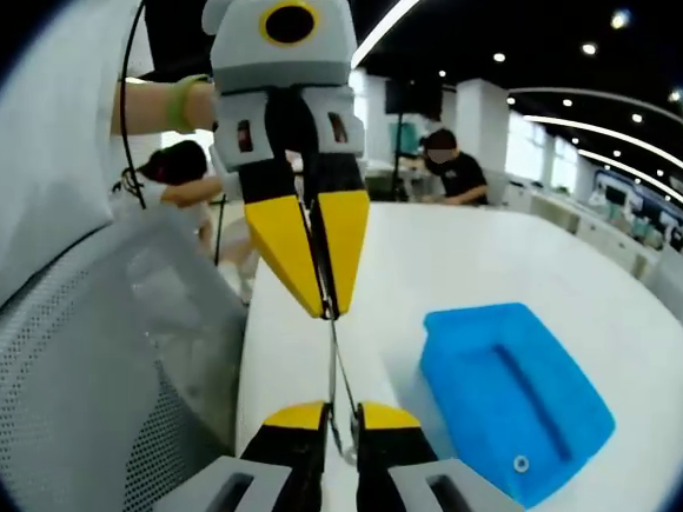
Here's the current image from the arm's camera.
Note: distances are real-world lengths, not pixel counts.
1. The spot at column 398, row 324 from the spot at column 184, row 317, distance?
about 22.1 cm
2. What's the depth to the spot at column 398, row 324?
about 25.8 cm
3. Determine whether the spot at column 479, row 97 is positioned farther from the camera than the spot at column 489, row 300. Write 1 for yes and 0 for no.
1
4. Tell me the distance between the spot at column 479, row 97 and the spot at column 489, row 300.
about 376.3 cm
5. Report the depth value at the spot at column 309, row 380.
about 18.8 cm
6. Which is further off, the spot at column 435, row 217 or the spot at column 184, row 317?
the spot at column 435, row 217
